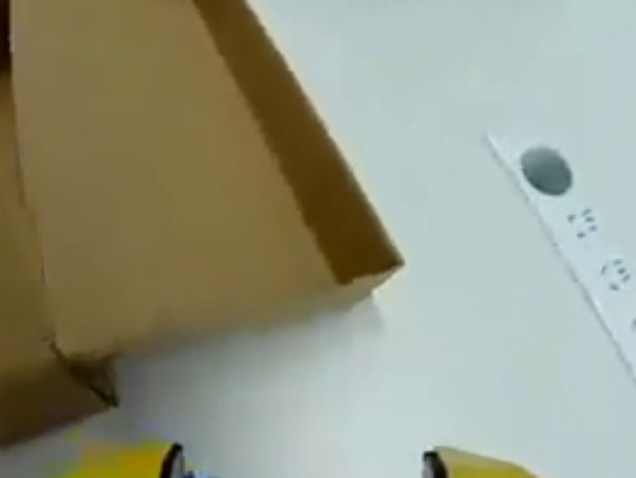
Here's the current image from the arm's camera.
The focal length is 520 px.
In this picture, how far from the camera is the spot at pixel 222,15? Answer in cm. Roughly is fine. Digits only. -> 34
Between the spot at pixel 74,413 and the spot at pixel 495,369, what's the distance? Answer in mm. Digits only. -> 222
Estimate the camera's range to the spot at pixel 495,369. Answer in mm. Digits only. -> 269
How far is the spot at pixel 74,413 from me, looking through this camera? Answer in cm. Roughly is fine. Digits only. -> 22
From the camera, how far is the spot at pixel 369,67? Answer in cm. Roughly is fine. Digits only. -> 37
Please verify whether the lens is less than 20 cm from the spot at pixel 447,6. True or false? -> False.
